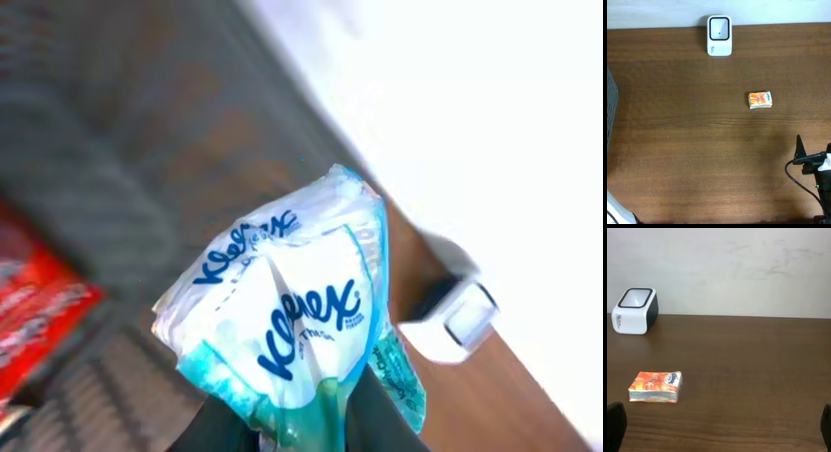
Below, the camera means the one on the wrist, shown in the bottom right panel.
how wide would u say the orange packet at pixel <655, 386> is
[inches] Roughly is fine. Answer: 2 inches.
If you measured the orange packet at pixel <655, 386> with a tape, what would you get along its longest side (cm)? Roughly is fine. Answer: 8 centimetres.
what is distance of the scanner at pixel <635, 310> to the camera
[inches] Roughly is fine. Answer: 19 inches.
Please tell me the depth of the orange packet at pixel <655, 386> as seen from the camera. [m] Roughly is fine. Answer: 0.31 metres.
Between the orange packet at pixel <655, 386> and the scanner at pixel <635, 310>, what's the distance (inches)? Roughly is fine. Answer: 10 inches.
